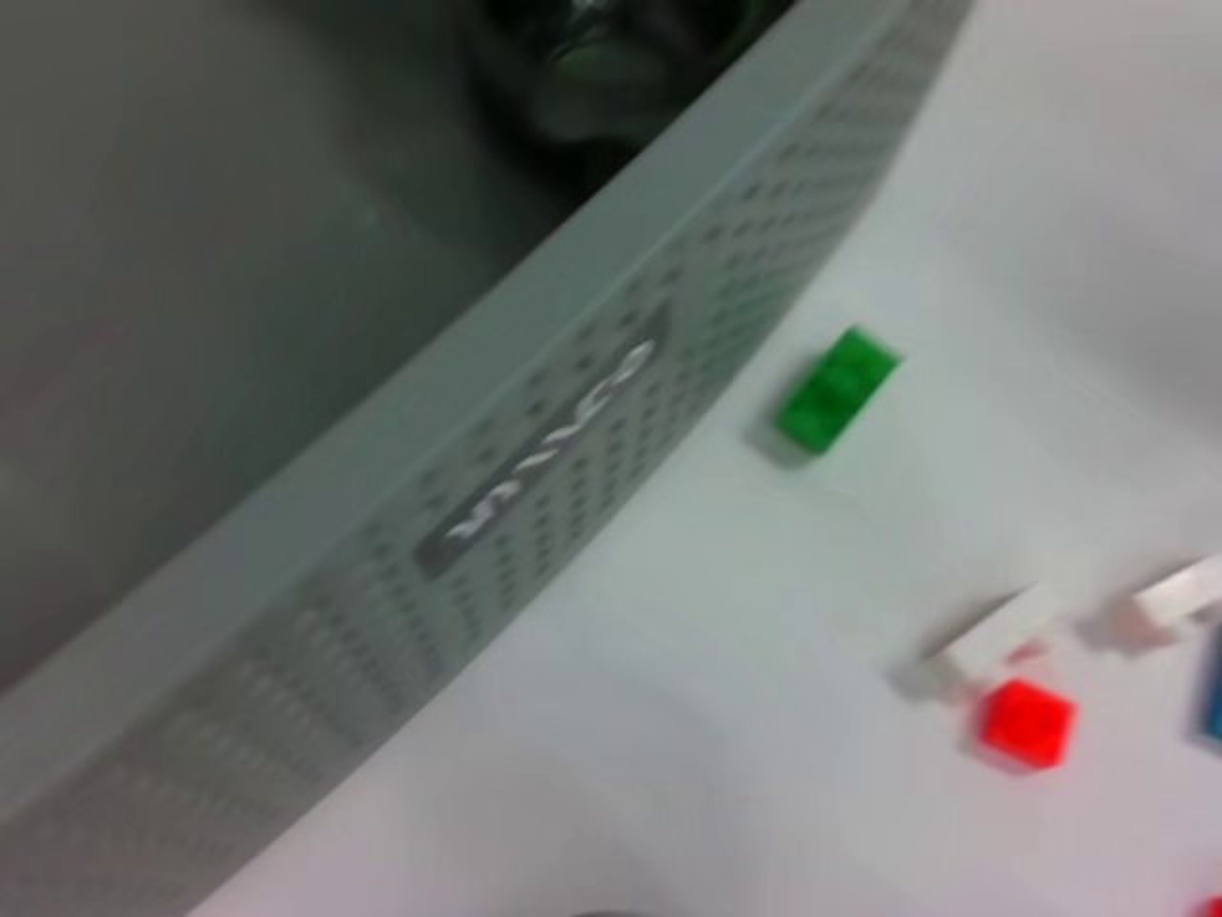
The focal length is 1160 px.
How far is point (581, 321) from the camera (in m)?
0.160
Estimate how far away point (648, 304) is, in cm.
17.8
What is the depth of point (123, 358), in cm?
30.1
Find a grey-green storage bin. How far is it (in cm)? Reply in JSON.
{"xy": [537, 480], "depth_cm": 19.7}
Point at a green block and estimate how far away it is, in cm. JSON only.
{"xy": [839, 388], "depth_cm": 29.8}
